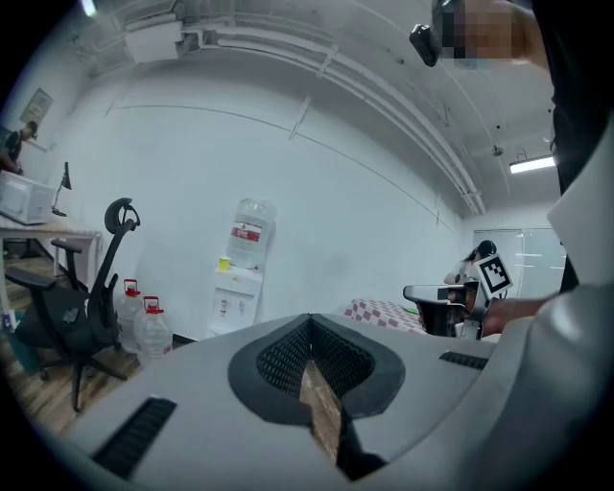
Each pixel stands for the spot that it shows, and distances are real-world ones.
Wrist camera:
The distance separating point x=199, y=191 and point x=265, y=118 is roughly 924 millimetres.
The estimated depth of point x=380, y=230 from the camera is 1496 millimetres.
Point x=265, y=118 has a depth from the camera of 1099 millimetres.
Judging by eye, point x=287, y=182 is 1185 millimetres from the camera.
